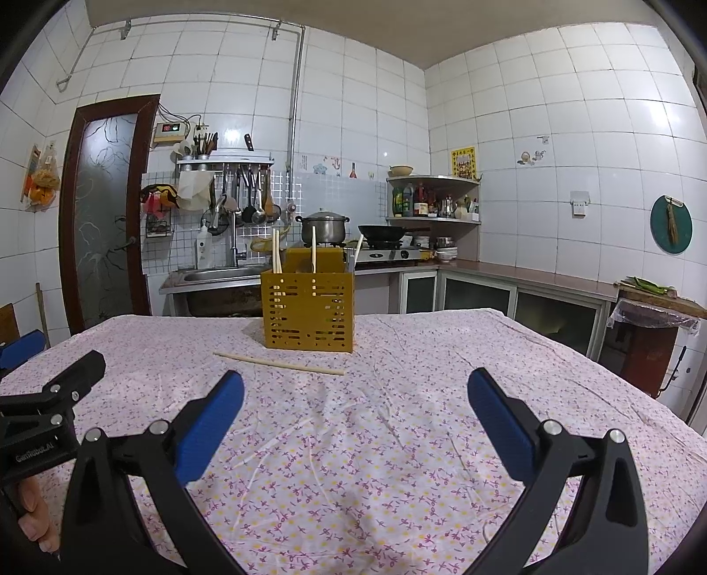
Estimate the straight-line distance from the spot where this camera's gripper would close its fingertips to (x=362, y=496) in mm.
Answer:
126

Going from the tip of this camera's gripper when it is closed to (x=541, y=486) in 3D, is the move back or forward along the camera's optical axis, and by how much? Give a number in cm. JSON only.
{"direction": "back", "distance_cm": 8.9}

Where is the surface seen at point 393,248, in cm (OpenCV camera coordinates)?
(23.7, -25.1, 160.0)

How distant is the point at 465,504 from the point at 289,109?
79.53 inches

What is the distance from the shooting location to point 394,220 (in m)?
2.12

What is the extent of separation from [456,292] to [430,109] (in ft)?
6.05

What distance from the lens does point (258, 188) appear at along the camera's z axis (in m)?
1.45

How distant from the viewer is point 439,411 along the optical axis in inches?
10.61

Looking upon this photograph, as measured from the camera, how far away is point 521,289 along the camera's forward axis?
1190 mm

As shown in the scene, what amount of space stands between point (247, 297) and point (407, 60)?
261.4cm

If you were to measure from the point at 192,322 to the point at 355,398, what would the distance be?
449 millimetres

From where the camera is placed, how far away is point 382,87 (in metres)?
1.86

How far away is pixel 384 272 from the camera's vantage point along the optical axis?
1418 millimetres

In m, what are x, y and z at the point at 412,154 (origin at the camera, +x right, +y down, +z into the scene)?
(0.519, -1.203, 2.152)

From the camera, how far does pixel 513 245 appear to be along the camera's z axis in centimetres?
172.4

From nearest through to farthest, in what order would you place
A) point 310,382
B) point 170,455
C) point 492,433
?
1. point 170,455
2. point 492,433
3. point 310,382

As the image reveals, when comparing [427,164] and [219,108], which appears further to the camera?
[427,164]

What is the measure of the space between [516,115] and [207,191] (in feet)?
7.13

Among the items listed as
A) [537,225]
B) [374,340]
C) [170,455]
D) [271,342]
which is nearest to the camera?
[170,455]

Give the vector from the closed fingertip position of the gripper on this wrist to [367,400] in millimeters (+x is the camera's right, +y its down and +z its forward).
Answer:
(15, 93, 172)

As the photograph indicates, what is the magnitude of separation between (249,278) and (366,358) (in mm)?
806

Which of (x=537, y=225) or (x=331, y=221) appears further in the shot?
(x=537, y=225)

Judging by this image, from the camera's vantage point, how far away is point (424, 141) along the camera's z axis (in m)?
2.21

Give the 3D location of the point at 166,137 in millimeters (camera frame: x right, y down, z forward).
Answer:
(-1089, -887, 1108)

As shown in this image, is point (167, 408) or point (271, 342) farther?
point (271, 342)

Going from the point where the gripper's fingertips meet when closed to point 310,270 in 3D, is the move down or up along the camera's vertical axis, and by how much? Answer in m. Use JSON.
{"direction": "up", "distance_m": 0.073}

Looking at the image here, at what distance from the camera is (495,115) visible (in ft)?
5.26
